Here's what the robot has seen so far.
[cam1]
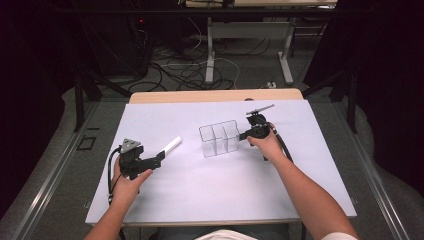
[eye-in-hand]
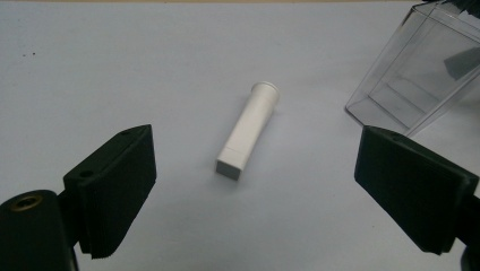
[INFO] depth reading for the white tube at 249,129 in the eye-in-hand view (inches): 7
